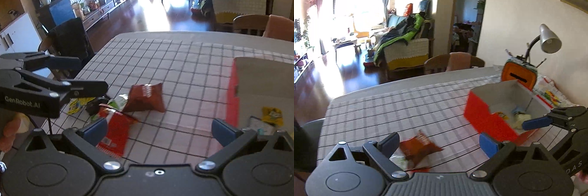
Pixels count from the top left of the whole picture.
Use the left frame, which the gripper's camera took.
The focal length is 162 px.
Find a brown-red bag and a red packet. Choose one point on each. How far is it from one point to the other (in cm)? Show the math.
Brown-red bag: at (147, 98), depth ≈ 35.1 cm
Red packet: at (115, 129), depth ≈ 32.3 cm
Difference across the image ≈ 9.4 cm
Depth difference = 35.1 - 32.3 = 2.8 cm
Total distance = sqrt(difference across the image^2 + depth difference^2) = sqrt(9.4^2 + 2.8^2) = 9.8 cm
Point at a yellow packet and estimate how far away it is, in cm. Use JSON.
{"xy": [272, 113], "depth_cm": 29.0}
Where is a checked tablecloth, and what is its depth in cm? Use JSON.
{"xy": [181, 64], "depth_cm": 49.1}
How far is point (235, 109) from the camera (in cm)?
23.0
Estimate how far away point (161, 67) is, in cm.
49.7
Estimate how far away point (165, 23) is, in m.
2.55
